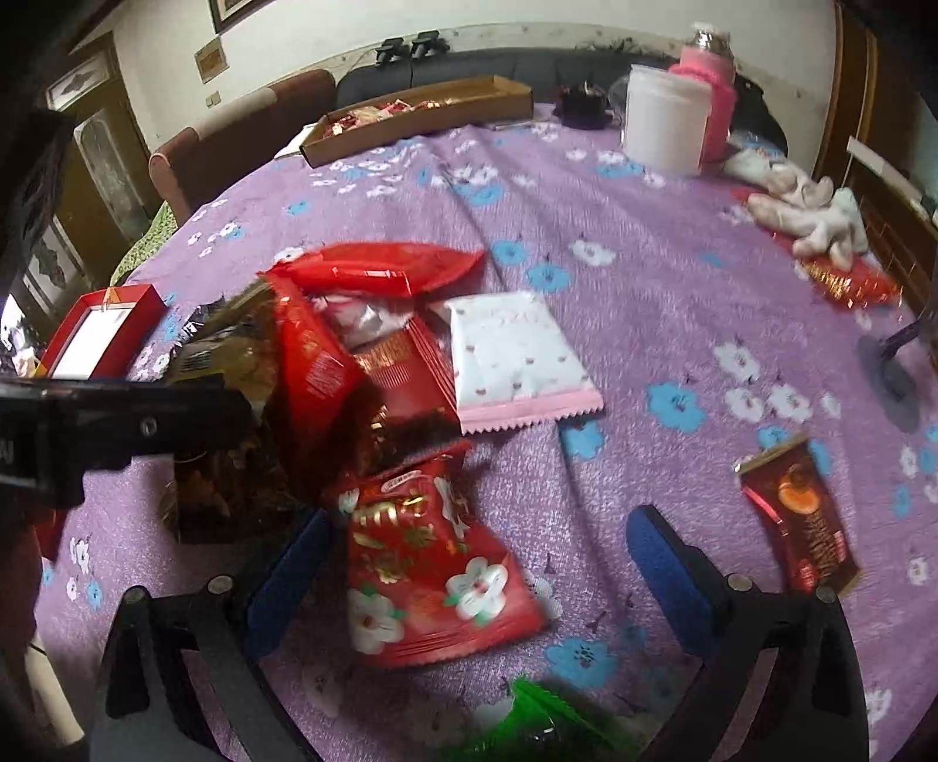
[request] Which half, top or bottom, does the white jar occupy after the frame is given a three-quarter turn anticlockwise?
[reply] Bottom.
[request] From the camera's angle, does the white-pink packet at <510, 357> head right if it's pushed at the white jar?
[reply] Yes.
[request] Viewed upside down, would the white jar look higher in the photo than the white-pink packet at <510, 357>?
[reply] No.
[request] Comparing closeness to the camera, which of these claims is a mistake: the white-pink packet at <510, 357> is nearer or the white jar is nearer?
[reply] The white jar is nearer.
